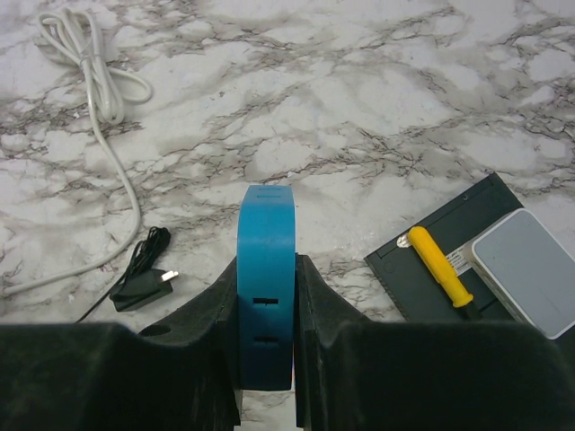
Input: If you stretched a string from point (x=84, y=178) straight to the dark plate at (x=422, y=269), how long would it be, in millimeters? No need to be exact.
Output: 394 millimeters
Input: Camera-wise, the narrow blue slotted block at (x=266, y=259) or the dark plate at (x=422, y=269), which is closer?
Output: The narrow blue slotted block
Input: How far is the small black plug at (x=144, y=283) from where the picture was taken, in millimeters? No need to be exact.
Output: 352 millimeters
Input: Find the difference in distance from the camera, point (x=389, y=178) versus the grey box at (x=530, y=269). Give it in millimeters. No need to be exact.
Output: 77 millimeters
